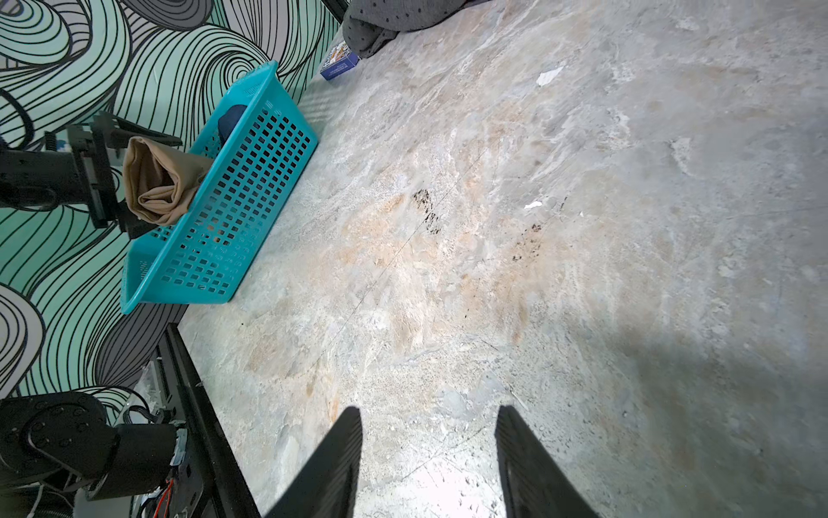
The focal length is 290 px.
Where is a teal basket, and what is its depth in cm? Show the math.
Pixel: (188, 261)
Opposite edges: (161, 302), (289, 97)
Size in pixels = √((289 - 161)² + (302 - 97)²) = 242 px
Actual size ≈ 30.0 cm
Depth = focal length · actual size / size in pixels = 290 · 30.0 / 242 = 36.0 cm
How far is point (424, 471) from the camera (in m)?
0.172
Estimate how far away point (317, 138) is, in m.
0.446
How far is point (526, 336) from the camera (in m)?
0.170
